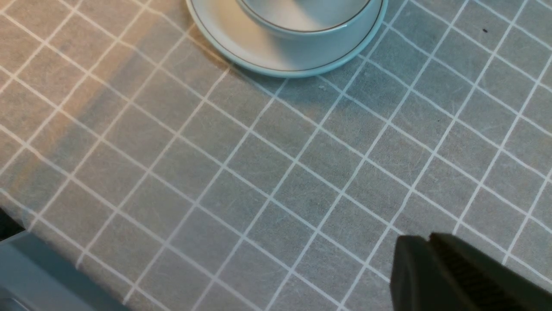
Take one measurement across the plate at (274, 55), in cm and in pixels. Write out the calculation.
True size ≈ 14.3 cm
Edges: (207, 38), (371, 38)
Size in pixels = 371 − 207 = 164 px
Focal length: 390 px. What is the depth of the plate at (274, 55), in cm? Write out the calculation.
Depth = focal length × true size ÷ size in pixels = 390 × 14.3 ÷ 164 = 34.0 cm
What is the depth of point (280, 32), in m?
0.309
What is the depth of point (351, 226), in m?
0.331
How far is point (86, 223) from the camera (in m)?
0.315
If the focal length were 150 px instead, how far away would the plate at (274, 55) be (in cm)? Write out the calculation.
Depth = focal length × true size ÷ size in pixels = 150 × 14.3 ÷ 164 = 13.1 cm
